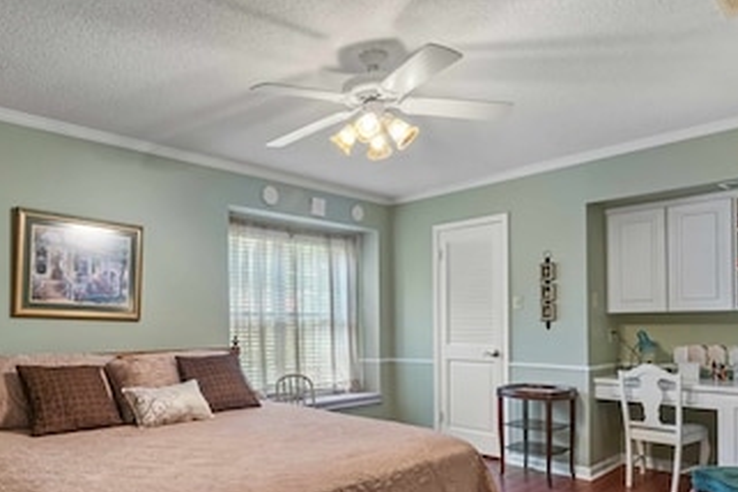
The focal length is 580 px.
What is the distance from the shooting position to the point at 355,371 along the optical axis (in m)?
5.76

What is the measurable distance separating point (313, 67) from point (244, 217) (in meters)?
2.17

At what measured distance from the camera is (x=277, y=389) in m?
4.99

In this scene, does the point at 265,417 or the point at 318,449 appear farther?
the point at 265,417

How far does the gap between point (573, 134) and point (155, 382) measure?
3.25 meters

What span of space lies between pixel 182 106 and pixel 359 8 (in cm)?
143

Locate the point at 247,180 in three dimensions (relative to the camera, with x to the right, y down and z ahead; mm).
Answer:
(-1019, -518, 4712)

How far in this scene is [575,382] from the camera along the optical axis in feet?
15.7

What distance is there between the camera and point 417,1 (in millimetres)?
2463

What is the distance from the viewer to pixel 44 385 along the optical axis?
2720 mm

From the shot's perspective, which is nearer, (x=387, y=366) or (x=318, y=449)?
(x=318, y=449)

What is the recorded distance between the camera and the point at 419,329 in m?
5.78

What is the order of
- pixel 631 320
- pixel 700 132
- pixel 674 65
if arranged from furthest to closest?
1. pixel 631 320
2. pixel 700 132
3. pixel 674 65

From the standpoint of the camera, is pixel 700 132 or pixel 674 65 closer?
pixel 674 65

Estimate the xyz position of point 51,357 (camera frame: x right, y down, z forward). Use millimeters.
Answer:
(-1858, 650, 3114)

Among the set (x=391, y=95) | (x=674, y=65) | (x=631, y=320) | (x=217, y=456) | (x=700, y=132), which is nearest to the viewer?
(x=217, y=456)

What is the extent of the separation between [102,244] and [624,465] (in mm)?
4436

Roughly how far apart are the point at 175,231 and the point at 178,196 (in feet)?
0.85

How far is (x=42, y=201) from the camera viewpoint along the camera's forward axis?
136 inches

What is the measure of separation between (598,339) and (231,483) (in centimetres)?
381

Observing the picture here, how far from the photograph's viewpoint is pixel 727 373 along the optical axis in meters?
4.69

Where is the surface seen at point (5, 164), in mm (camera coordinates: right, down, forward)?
(-2213, -496, 3310)

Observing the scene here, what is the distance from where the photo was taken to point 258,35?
8.74 ft
